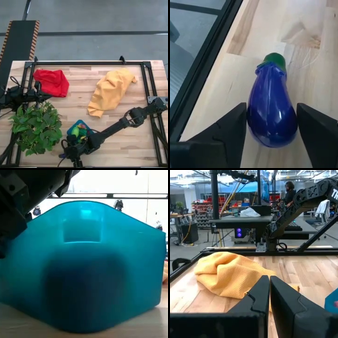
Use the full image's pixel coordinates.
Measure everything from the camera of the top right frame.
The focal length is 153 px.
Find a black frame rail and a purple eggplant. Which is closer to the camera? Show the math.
Black frame rail: at (206, 70), depth ≈ 14.6 cm
Purple eggplant: at (271, 114), depth ≈ 9.4 cm
Comparison: 9.4 < 14.6
Closer: purple eggplant
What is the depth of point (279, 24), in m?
0.163
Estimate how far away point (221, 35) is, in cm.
16.2
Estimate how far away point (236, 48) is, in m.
0.154
